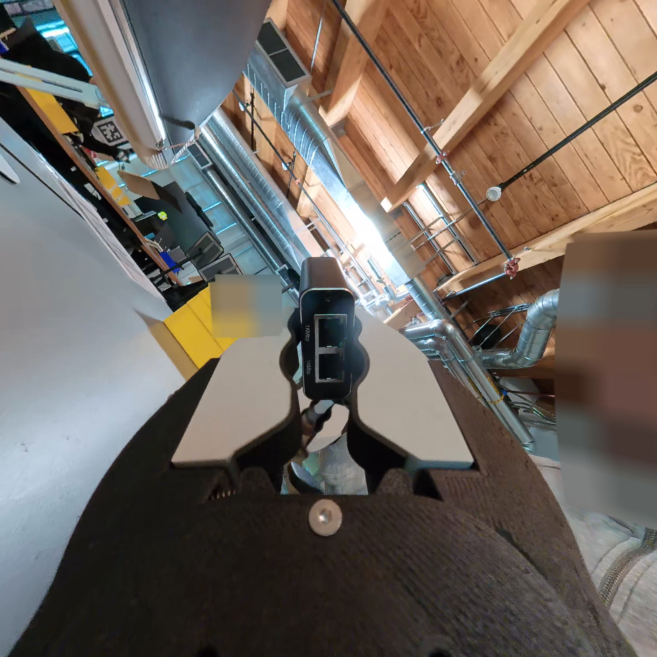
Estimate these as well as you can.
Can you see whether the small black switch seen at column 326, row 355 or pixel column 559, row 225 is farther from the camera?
pixel column 559, row 225

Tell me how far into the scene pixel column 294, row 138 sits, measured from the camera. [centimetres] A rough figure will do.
303 cm

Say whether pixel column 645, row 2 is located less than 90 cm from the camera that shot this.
no

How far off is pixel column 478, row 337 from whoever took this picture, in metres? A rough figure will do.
3.37 m

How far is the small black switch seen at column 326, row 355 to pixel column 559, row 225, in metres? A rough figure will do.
3.08 m

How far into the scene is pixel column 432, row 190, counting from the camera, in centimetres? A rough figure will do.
311 cm

